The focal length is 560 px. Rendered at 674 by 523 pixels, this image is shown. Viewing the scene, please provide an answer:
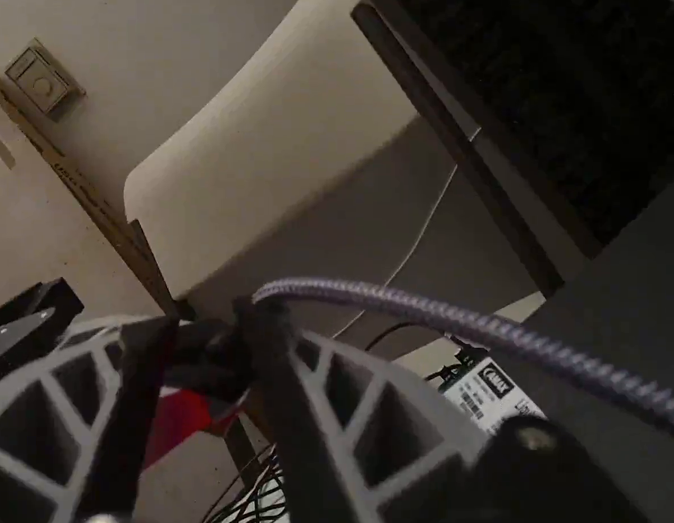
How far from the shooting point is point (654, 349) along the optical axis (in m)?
0.168

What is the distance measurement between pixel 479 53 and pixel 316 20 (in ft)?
1.234

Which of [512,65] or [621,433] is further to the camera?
[512,65]

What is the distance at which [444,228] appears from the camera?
1.062 meters

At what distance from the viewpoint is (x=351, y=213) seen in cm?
103.8

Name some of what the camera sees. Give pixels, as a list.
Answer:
- grey braid (634,382)

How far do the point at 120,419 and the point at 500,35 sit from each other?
94.3 centimetres

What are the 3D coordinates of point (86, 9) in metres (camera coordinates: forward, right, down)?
(0.883, -0.438, -0.450)

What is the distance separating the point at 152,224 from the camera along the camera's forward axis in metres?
0.796

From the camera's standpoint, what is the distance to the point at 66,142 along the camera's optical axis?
3.052ft

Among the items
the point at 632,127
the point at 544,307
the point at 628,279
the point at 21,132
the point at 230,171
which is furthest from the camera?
the point at 632,127

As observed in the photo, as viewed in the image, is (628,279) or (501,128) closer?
(628,279)

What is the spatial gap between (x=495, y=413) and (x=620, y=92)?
882 millimetres

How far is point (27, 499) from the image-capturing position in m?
0.065

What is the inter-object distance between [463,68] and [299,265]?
44.0 centimetres

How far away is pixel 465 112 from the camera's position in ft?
3.215

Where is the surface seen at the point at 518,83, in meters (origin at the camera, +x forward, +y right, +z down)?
(0.915, 0.300, -0.282)

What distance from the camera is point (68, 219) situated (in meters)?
0.845
